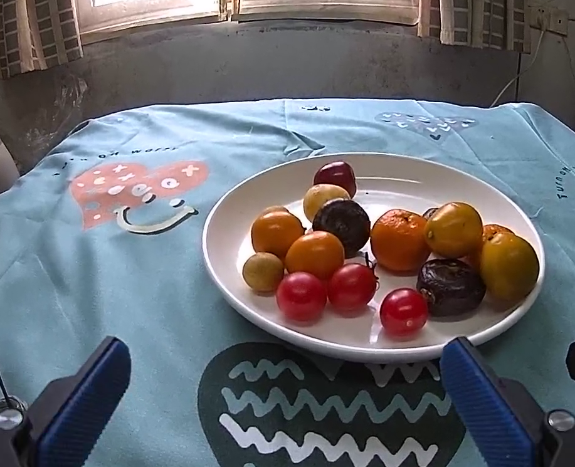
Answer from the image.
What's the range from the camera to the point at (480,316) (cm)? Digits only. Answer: 22.0
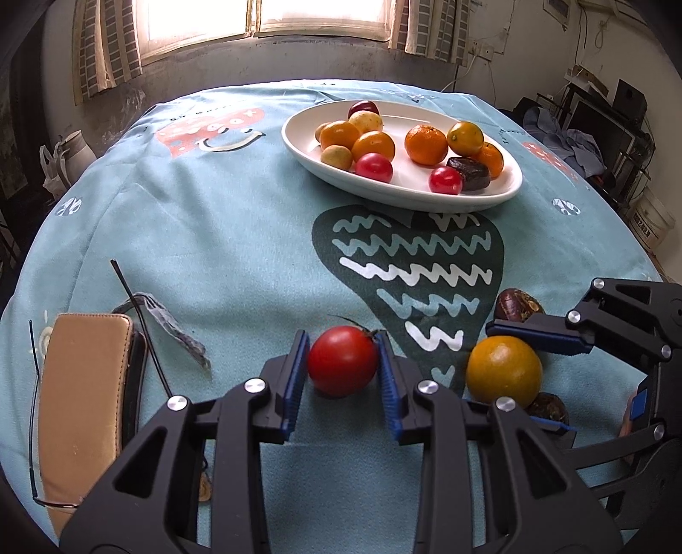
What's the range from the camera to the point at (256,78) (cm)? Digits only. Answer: 80.0
